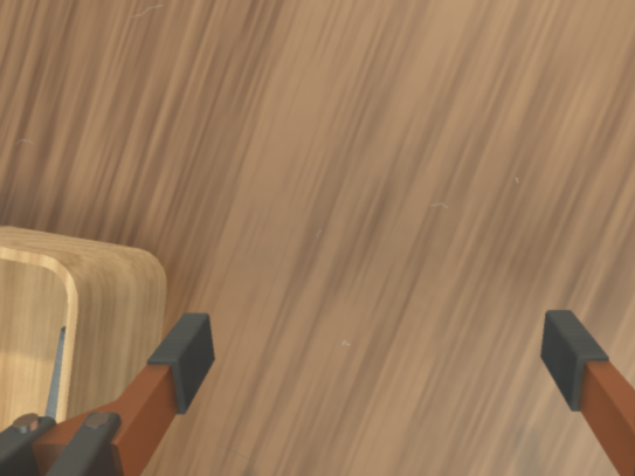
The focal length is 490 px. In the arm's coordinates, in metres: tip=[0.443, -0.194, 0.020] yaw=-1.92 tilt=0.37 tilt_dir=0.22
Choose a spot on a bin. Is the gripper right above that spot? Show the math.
Bin: pixel (96, 329)
Spot straight below the gripper: (404, 306)
Offset right in the picture ≈ -0.114 m
Offset up in the picture ≈ -0.004 m
Picture right, in the arm's axes = (cos(yaw), sin(yaw)) = (cos(-1.92), sin(-1.92)) = (-0.342, -0.940)
Picture up, in the arm's axes = (-sin(yaw), cos(yaw)) = (0.940, -0.342)
Move = offset right × picture right + offset up × picture up = -0.114 × (-0.342, -0.940) + (-0.004) × (0.940, -0.342) = (0.035, 0.109) m
New position = tip + move = (0.443, -0.194) + (0.035, 0.109) = (0.478, -0.085) m
Distance to move = √(0.035² + 0.109²) = 0.114 m
Lined up (within 0.02 m)? 0.114 ≥ 0.02, so no
